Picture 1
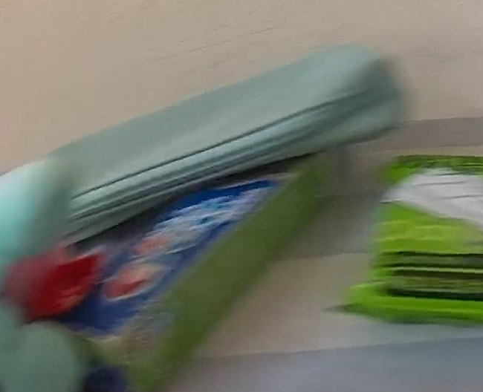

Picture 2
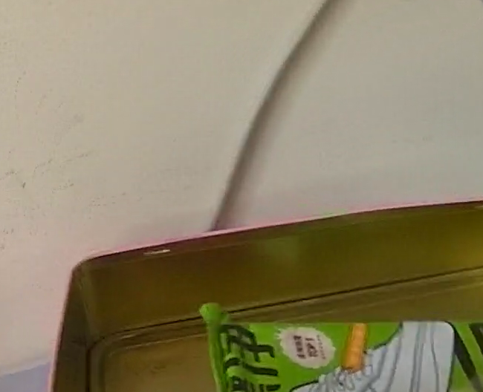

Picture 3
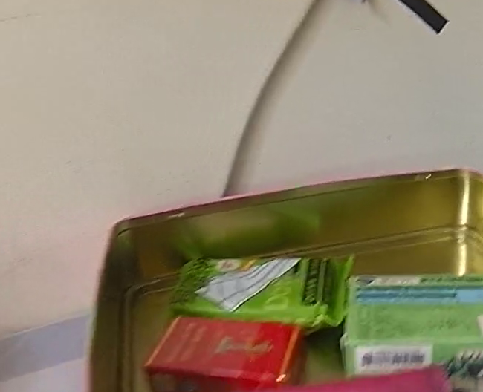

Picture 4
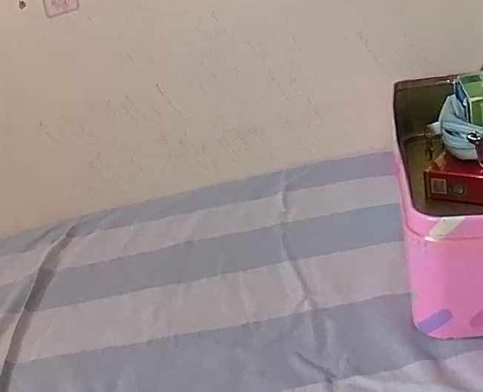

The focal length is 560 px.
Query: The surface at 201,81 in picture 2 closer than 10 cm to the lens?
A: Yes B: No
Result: B
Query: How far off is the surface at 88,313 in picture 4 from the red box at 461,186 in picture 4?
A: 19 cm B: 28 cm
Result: B
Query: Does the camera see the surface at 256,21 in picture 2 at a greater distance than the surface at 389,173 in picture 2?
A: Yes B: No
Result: B
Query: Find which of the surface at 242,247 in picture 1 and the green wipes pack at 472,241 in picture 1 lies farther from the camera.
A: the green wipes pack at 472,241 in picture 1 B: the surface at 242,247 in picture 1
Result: B
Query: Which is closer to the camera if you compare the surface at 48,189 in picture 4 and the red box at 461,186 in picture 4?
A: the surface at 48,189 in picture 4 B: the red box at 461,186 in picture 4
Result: B
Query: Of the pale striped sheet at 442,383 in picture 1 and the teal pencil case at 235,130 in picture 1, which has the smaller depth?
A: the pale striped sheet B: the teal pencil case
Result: A
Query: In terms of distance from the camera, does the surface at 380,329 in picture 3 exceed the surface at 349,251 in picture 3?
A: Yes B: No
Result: B
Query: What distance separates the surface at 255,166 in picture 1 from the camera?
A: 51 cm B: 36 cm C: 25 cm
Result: C
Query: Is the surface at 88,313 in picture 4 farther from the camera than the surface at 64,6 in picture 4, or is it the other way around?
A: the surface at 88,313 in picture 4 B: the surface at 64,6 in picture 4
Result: B
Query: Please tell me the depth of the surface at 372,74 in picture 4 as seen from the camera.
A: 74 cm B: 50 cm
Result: B
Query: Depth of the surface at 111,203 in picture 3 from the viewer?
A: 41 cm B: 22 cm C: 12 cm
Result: A
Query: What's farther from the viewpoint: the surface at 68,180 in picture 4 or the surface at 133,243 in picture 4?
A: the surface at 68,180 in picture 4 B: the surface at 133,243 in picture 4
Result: A
